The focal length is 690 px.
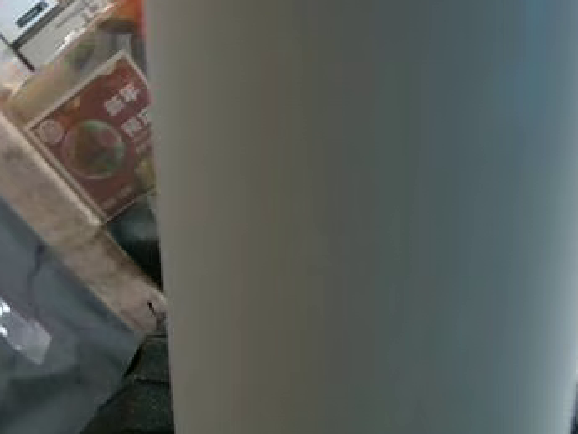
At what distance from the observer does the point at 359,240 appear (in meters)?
0.050

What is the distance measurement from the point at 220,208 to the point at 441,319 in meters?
0.019

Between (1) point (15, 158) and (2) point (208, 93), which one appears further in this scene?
(1) point (15, 158)

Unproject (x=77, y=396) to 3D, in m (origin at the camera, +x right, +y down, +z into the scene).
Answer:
(-0.162, 0.138, 0.515)

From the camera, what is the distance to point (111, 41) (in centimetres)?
103.5

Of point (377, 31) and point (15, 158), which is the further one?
point (15, 158)

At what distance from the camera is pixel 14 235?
65.0 centimetres

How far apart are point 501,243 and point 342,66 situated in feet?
0.060

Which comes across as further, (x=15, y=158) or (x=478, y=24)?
(x=15, y=158)

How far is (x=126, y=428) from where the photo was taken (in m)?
0.069

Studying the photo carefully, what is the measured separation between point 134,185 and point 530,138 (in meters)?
1.051

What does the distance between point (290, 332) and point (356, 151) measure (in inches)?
0.58

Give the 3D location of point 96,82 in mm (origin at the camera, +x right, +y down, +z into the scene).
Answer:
(-288, -199, 1023)

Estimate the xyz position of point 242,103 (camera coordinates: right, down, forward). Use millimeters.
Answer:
(-3, -8, 49)

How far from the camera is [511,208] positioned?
0.170 ft

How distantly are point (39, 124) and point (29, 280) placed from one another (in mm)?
478

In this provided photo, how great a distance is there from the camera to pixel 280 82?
0.158ft

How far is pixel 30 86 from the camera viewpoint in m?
1.026

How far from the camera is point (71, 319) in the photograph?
2.047 feet

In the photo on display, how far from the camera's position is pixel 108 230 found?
1.036 meters
